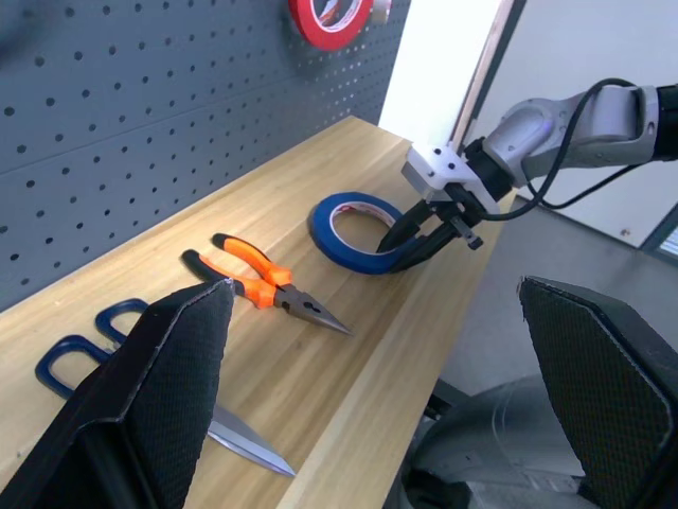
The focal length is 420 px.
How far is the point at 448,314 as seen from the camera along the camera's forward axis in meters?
0.40

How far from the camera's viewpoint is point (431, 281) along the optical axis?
42.7 cm

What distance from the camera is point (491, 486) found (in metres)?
0.46

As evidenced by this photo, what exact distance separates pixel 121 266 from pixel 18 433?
0.478ft

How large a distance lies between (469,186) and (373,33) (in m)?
0.41

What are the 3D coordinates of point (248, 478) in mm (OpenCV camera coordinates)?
(-55, 136, 255)

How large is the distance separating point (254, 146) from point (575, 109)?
344 millimetres

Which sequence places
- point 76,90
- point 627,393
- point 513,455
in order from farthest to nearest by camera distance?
point 513,455 → point 76,90 → point 627,393

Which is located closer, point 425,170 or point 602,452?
point 602,452

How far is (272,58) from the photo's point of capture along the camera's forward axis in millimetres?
456

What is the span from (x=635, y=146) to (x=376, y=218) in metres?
0.26

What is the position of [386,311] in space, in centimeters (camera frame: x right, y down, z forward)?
(4.4, 4.8, 38.2)

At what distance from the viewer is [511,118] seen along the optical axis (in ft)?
1.20

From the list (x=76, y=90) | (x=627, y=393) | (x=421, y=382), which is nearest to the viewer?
(x=627, y=393)

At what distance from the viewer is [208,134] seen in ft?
1.40

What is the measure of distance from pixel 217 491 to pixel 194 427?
204 mm

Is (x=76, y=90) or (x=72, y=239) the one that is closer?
(x=76, y=90)

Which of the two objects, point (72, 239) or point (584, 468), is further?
point (72, 239)

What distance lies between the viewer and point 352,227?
0.46m

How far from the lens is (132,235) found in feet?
1.31

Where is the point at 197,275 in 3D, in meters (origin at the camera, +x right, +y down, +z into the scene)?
(-0.126, 0.015, 0.375)

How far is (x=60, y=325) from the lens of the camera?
308 mm
